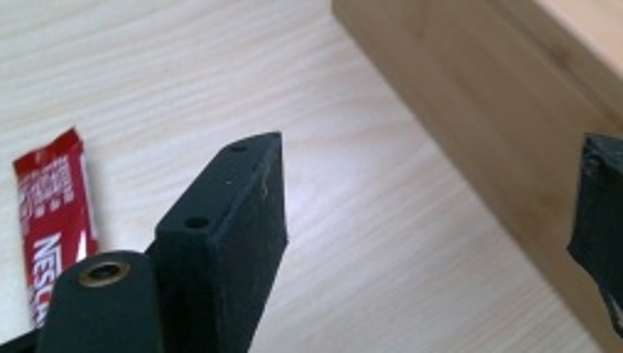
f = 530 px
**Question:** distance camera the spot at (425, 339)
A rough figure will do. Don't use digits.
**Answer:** seventeen centimetres

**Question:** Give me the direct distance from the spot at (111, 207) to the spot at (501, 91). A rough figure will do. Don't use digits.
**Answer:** fourteen centimetres

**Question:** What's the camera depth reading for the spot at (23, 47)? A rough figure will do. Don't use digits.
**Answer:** twenty-four centimetres

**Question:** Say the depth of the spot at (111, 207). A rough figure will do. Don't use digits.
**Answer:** twenty centimetres

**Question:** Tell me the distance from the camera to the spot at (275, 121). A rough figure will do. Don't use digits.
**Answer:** twenty-two centimetres

